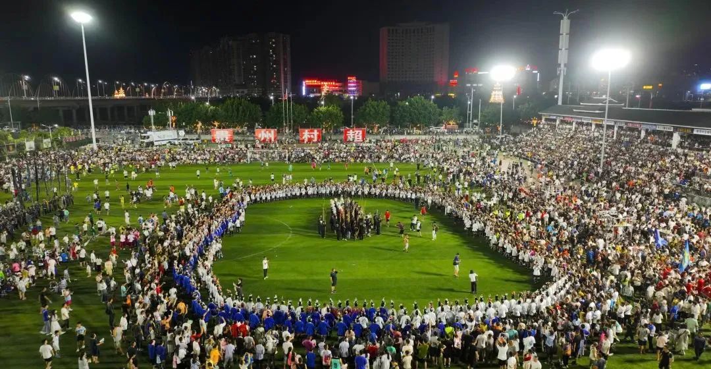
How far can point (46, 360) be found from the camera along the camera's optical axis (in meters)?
13.3

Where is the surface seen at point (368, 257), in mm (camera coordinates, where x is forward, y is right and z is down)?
(22938, 641, 3664)

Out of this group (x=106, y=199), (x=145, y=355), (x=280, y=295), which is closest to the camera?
(x=145, y=355)

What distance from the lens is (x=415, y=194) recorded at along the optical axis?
34.3m

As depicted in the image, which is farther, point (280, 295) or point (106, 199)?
point (106, 199)

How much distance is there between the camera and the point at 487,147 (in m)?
60.1

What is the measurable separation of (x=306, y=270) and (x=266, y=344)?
814cm

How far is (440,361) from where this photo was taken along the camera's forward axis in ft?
43.7

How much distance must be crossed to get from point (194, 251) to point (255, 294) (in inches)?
179

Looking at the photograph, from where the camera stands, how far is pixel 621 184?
33812 mm

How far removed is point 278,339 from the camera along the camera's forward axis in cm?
1394

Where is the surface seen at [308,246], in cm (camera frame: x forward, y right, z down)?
(2489, -255, 333)

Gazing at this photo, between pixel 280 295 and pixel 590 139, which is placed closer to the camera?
pixel 280 295

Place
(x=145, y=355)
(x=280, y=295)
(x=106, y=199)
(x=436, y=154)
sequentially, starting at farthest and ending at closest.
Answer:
(x=436, y=154) > (x=106, y=199) > (x=280, y=295) > (x=145, y=355)

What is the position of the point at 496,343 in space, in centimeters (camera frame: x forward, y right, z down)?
(1352, 414, 468)

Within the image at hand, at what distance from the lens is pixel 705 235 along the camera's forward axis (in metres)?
22.7

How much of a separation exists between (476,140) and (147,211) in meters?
50.3

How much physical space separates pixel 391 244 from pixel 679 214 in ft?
54.1

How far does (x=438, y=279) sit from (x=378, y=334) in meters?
6.96

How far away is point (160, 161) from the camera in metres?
52.4

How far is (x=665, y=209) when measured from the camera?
27.3m

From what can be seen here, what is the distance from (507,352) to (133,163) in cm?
4816

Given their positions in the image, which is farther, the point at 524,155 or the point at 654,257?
the point at 524,155
